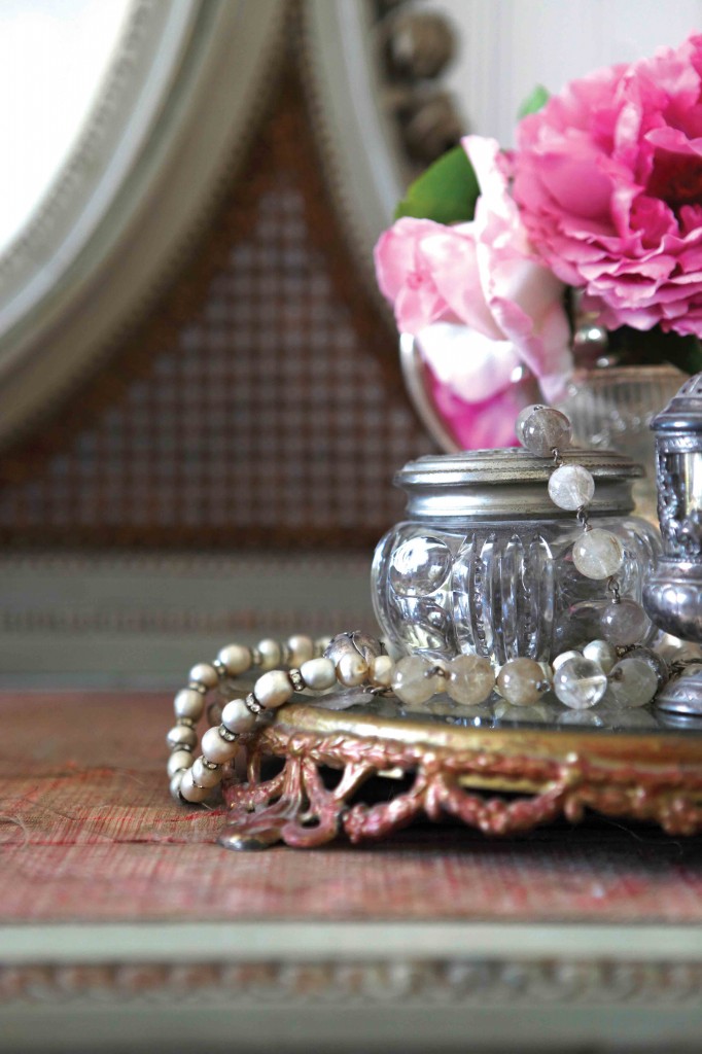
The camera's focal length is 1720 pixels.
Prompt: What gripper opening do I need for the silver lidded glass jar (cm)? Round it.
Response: 9

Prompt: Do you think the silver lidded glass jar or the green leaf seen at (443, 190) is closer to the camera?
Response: silver lidded glass jar

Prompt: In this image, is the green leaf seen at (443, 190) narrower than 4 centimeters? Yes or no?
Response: yes

